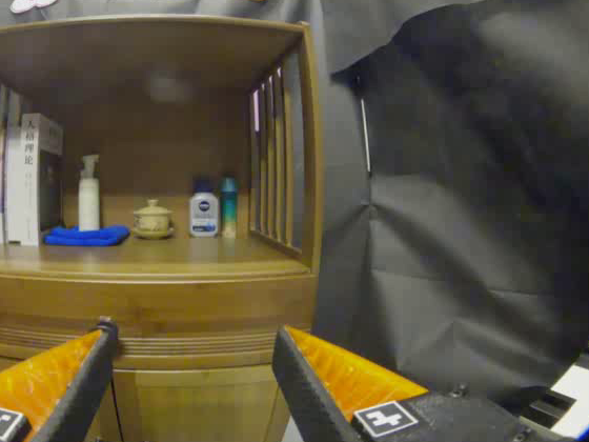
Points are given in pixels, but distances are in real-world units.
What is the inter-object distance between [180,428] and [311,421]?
43.6cm

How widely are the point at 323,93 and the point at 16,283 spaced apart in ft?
3.477

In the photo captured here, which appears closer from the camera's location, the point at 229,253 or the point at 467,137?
the point at 229,253

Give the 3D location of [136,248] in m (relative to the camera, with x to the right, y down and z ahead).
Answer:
(-0.258, 0.056, 0.514)

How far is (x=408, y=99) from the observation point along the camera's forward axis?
939 mm

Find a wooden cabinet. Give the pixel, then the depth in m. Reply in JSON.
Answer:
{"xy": [126, 281], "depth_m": 0.353}

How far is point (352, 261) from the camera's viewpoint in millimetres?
1096

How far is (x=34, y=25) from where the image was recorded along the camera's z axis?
0.905 ft

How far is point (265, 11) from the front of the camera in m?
1.092

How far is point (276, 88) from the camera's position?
542 mm

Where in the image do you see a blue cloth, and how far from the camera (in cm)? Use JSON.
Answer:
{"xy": [86, 236], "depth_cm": 50.9}

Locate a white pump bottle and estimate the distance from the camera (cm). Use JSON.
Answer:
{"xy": [88, 195], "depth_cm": 58.5}

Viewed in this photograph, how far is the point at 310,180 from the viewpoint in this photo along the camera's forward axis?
0.428 metres

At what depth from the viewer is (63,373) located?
0.088 m

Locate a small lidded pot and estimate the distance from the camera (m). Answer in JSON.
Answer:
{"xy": [151, 219], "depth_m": 0.610}

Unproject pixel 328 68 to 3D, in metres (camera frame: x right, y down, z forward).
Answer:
(0.152, -0.588, 1.063)

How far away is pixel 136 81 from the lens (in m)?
0.567

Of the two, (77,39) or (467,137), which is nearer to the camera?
(77,39)

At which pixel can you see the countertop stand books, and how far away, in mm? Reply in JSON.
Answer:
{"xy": [25, 180], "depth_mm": 437}

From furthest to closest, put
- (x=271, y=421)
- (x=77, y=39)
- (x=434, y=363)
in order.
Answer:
(x=434, y=363) > (x=271, y=421) > (x=77, y=39)

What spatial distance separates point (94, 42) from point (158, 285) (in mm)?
412

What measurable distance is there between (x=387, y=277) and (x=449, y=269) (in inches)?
8.40
